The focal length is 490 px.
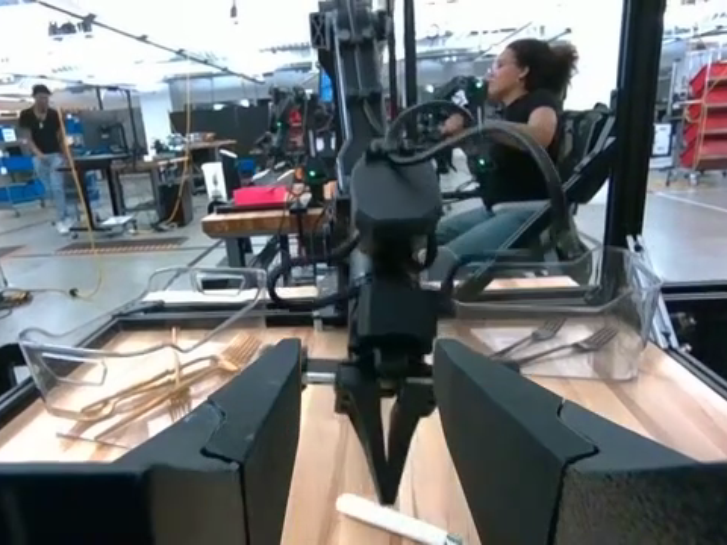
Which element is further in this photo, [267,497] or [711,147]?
[711,147]

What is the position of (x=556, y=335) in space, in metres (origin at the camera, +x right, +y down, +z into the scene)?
(0.240, 0.079, 0.630)

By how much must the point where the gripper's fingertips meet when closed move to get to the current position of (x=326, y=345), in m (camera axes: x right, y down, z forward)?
(-0.053, 0.078, 0.541)

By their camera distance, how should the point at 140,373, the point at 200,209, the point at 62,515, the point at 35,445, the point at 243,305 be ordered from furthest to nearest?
the point at 200,209
the point at 243,305
the point at 140,373
the point at 35,445
the point at 62,515

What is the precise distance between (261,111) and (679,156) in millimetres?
4345

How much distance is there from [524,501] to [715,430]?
488mm

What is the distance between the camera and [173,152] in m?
5.088

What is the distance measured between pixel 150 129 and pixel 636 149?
5.242m

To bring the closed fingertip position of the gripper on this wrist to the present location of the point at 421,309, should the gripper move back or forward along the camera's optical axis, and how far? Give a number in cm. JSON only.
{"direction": "forward", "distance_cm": 20.8}

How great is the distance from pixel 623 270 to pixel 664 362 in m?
0.127

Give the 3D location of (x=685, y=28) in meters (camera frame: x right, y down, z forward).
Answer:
(3.038, -2.318, 4.851)

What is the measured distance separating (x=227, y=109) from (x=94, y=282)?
219.6cm

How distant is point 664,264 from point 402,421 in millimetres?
3524

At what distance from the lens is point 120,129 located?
492.6cm

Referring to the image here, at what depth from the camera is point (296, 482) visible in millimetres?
399

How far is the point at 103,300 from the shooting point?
11.088ft

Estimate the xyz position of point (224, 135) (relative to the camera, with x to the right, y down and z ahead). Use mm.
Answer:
(-1435, -1414, 4980)

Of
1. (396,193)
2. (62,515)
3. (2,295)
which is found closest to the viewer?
(62,515)

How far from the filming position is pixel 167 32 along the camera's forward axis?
458.7 cm

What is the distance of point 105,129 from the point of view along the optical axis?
16.038ft

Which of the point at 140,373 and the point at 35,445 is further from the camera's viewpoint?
the point at 140,373

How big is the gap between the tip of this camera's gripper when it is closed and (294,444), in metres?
0.027

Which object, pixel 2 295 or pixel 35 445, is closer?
pixel 35 445

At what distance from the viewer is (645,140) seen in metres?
0.636

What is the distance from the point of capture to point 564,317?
635mm

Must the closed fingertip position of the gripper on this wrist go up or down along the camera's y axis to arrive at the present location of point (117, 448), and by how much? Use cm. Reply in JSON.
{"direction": "down", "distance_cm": 14.8}

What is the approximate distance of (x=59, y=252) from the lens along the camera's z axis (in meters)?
4.811
